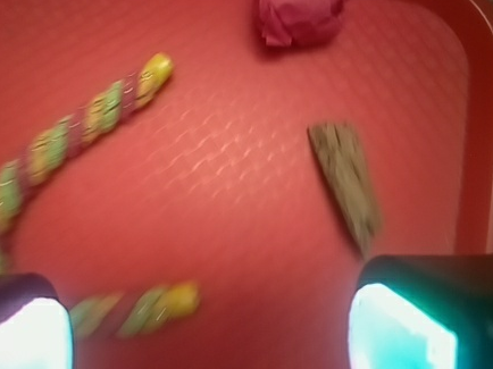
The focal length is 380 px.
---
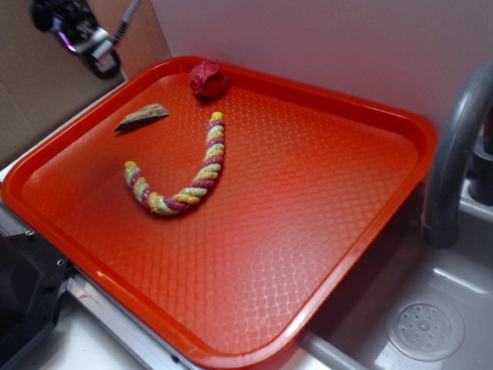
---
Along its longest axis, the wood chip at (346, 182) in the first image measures 6.1 cm.
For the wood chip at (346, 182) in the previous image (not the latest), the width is 2.0 cm.
